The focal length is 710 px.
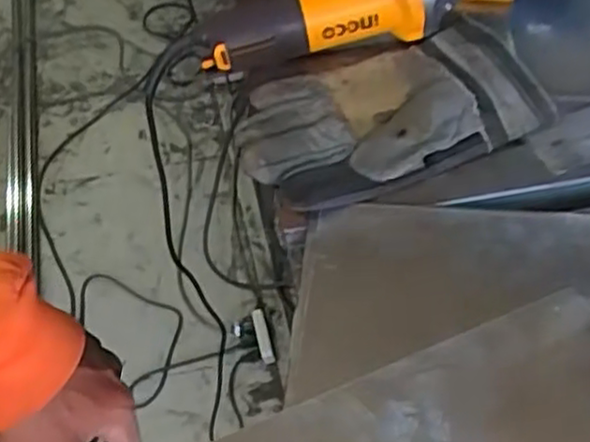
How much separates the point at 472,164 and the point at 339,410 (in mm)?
240

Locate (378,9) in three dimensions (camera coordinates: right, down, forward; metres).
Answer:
(0.076, -0.191, 0.652)

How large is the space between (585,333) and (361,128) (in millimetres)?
240

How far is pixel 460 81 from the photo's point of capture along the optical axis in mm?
608

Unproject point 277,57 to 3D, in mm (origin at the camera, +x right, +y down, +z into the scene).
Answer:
(-16, -147, 647)

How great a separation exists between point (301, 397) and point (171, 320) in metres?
1.133

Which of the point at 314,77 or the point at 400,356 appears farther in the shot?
the point at 314,77

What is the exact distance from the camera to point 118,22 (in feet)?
7.612

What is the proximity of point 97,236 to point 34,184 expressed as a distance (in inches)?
9.18

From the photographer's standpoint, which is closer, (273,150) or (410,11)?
(273,150)

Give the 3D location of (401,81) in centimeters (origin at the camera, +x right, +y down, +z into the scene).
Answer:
(9.3, -12.2, 62.7)

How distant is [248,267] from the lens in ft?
5.309

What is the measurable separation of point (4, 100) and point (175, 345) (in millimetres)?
970

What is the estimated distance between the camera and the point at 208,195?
69.54 inches

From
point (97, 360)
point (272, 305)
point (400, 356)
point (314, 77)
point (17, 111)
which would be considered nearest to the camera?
point (97, 360)

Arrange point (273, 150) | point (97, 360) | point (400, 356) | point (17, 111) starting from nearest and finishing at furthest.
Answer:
point (97, 360) → point (400, 356) → point (273, 150) → point (17, 111)

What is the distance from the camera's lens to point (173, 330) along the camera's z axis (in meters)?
1.532

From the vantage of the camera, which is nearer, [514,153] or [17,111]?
[514,153]

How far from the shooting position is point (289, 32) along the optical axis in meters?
0.641

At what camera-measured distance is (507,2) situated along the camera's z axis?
69.6cm

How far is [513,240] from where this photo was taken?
52.1 centimetres

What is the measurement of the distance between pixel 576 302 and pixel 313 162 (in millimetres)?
221

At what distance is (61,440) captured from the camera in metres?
0.366
